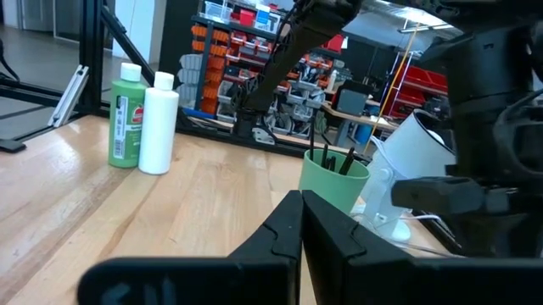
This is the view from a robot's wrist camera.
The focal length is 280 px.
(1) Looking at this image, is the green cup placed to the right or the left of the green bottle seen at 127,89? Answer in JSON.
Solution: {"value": "right"}
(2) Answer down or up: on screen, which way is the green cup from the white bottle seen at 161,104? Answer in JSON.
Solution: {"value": "down"}
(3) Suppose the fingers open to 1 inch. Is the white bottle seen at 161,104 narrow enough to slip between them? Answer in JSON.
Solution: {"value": false}
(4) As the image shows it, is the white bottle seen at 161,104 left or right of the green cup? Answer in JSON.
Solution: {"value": "left"}
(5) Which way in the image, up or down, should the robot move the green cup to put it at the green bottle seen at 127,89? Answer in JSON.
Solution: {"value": "up"}
